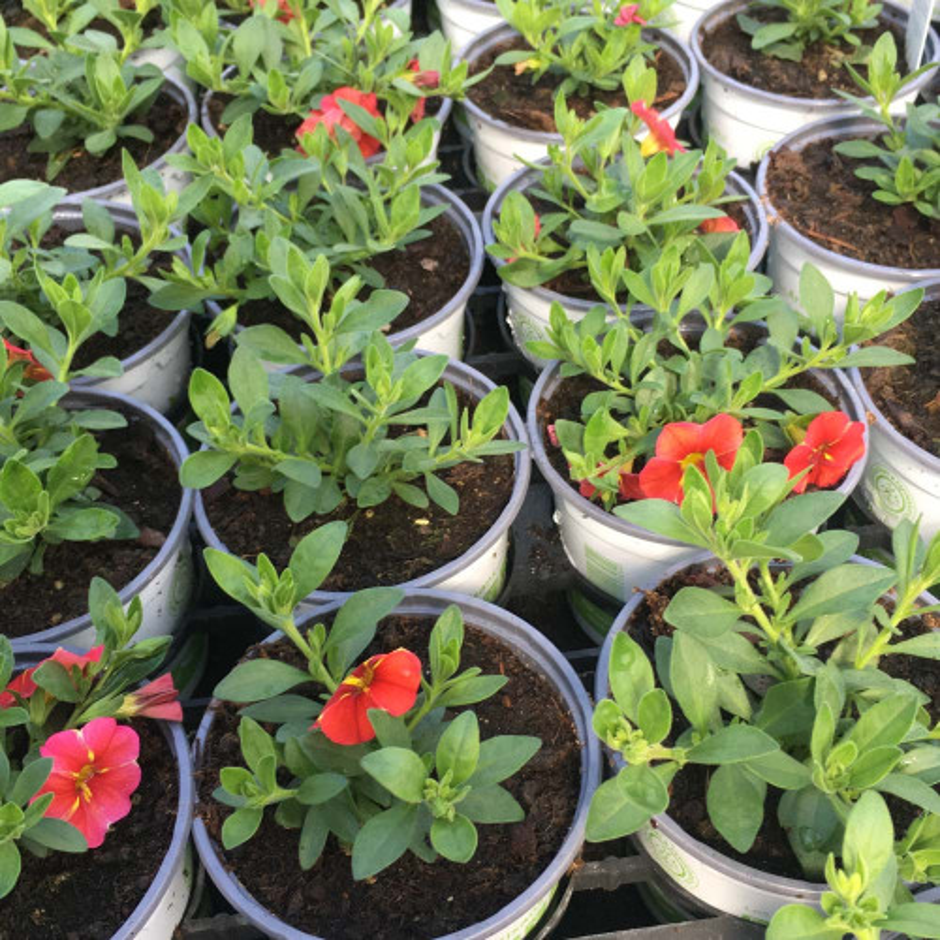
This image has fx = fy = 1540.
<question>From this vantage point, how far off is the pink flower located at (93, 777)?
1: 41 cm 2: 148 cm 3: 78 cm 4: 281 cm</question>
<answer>1</answer>
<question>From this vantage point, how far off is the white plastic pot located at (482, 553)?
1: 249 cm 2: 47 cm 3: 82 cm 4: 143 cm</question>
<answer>2</answer>
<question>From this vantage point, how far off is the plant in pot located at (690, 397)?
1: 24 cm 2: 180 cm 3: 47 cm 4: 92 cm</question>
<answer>3</answer>
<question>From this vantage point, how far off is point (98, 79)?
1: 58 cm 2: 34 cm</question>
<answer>1</answer>
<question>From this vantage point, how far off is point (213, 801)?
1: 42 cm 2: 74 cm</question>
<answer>1</answer>
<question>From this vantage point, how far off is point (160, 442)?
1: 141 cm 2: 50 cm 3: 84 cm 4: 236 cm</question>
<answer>2</answer>
